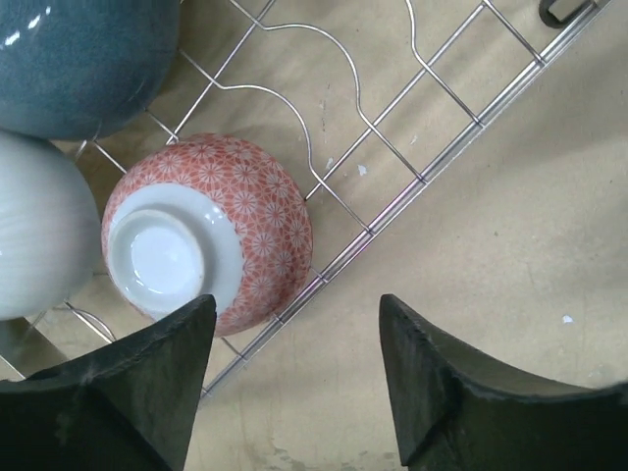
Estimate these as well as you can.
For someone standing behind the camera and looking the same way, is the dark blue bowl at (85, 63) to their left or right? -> left
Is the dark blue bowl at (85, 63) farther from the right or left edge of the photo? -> right
